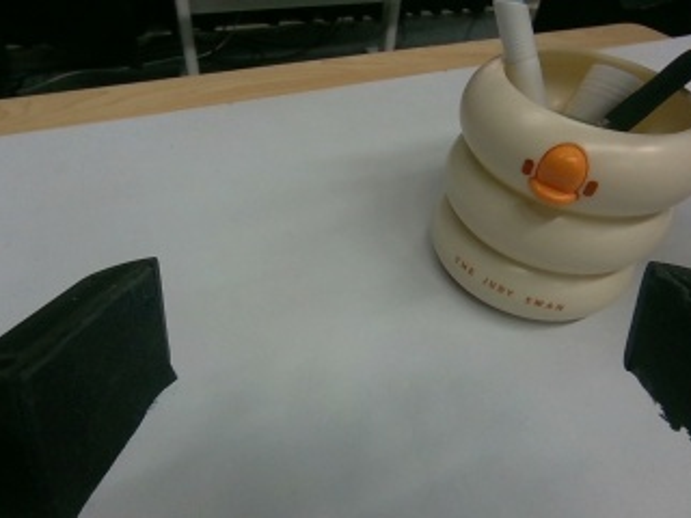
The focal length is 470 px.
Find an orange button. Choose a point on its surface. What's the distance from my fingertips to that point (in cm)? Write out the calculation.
Where the fingertips would meet: pixel (391, 290), depth ≈ 11.4 cm
Orange button: pixel (560, 178), depth ≈ 16.4 cm
Forward = object depth - fingertip depth = 16.4 - 11.4 = 5.0 cm
Right of the fingertips ≈ 6.3 cm
Down from the fingertips ≈ -3.6 cm
Straight-line distance = sqrt(forward^2 + right^2 + down^2) = sqrt(5.0^2 + 6.3^2 + (-3.6)^2) = 8.8 cm
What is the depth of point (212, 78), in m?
0.423
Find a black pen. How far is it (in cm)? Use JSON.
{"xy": [689, 63], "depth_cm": 18.6}
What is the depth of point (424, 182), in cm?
30.3
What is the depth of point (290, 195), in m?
0.283
